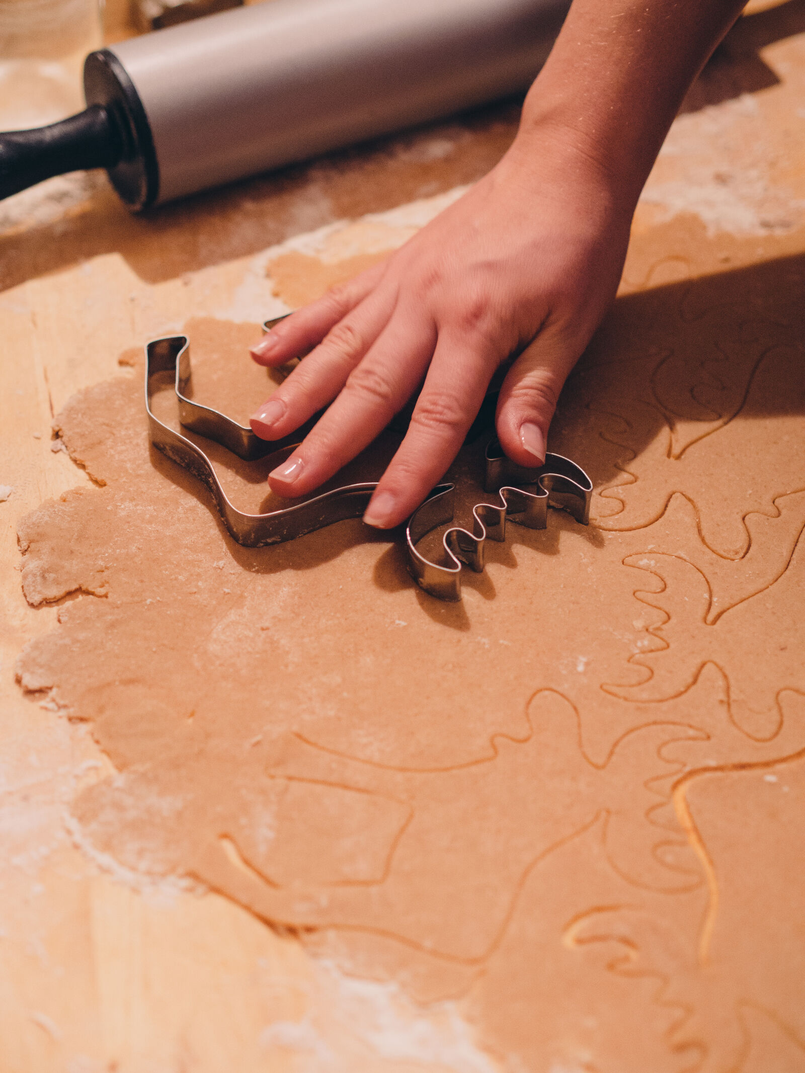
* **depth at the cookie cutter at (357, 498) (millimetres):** 413
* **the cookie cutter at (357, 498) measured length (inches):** 6.1
